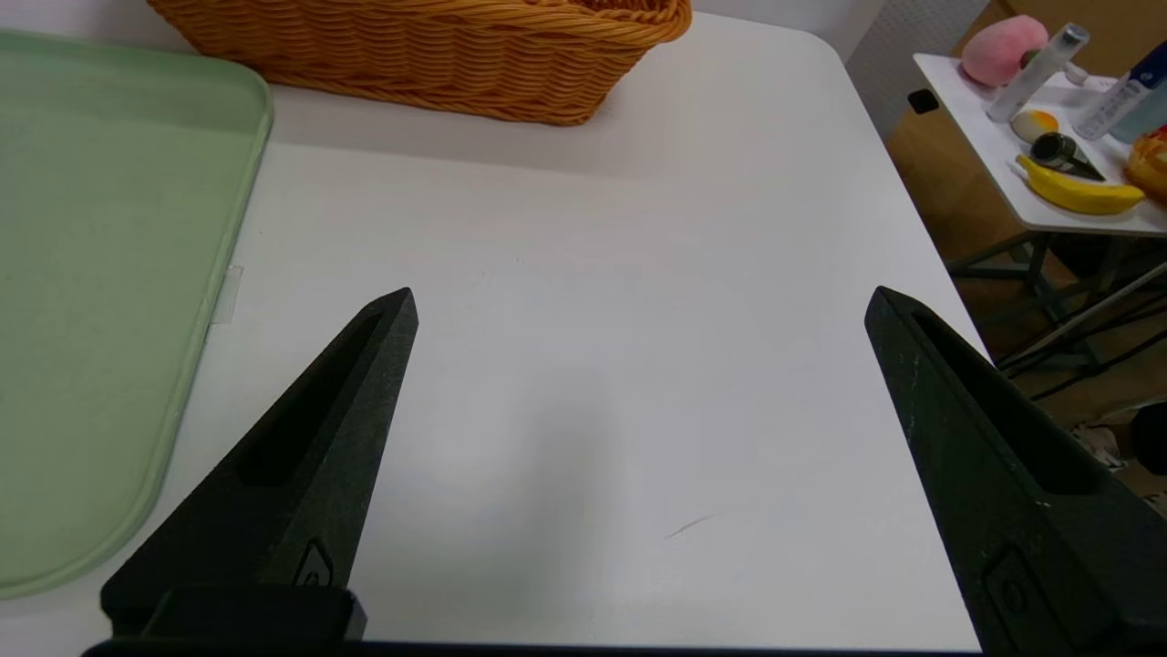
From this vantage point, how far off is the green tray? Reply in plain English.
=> Looking through the camera, the green tray is about 27.5 centimetres away.
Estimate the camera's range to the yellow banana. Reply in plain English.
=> The z-distance from the camera to the yellow banana is 86.8 centimetres.
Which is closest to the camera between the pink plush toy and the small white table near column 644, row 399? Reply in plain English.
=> Measured from the camera, the closer of the pink plush toy and the small white table near column 644, row 399 is the small white table.
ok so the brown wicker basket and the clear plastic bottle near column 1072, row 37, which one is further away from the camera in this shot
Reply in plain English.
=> Checking the brown wicker basket against the clear plastic bottle near column 1072, row 37, the farther from the camera turns out to be the clear plastic bottle.
